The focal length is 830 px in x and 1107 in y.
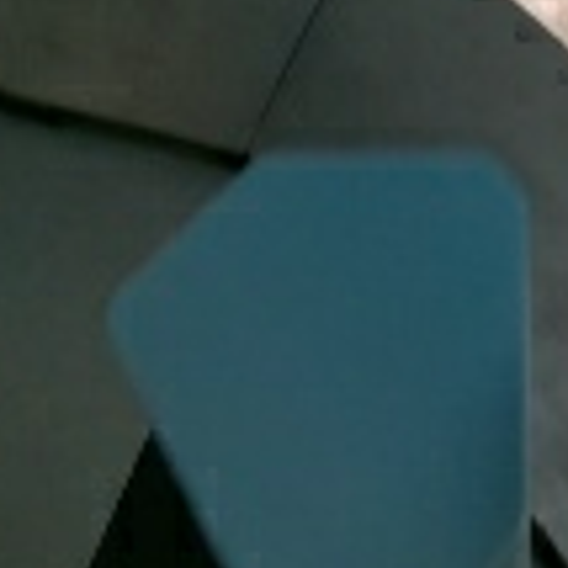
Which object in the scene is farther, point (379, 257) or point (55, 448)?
point (55, 448)

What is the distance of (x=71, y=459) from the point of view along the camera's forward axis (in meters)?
0.264

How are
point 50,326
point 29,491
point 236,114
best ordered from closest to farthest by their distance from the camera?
point 29,491
point 50,326
point 236,114

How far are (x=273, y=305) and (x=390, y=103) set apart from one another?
0.382 metres

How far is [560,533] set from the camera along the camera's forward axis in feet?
1.213

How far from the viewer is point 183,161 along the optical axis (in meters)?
0.465

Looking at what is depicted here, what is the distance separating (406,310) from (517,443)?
2.2 centimetres

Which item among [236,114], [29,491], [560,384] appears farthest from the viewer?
[236,114]

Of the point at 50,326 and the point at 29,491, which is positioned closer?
the point at 29,491

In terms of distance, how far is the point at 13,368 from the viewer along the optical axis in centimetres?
27.7

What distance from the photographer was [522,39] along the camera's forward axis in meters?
0.509

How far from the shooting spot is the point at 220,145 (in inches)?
18.87

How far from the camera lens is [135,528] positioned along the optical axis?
8.01 inches

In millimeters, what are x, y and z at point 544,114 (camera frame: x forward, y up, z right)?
(480, 76, 156)

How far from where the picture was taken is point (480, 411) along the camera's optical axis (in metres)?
0.116

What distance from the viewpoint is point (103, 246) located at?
357 millimetres

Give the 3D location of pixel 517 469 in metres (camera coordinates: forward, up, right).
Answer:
(0.112, -0.019, 0.032)

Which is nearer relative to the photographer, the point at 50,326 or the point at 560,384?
the point at 50,326

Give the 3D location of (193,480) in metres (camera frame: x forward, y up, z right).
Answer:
(0.124, -0.020, -0.012)

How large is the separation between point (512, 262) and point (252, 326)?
1.58 inches

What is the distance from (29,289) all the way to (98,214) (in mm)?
69

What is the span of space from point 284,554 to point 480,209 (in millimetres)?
48
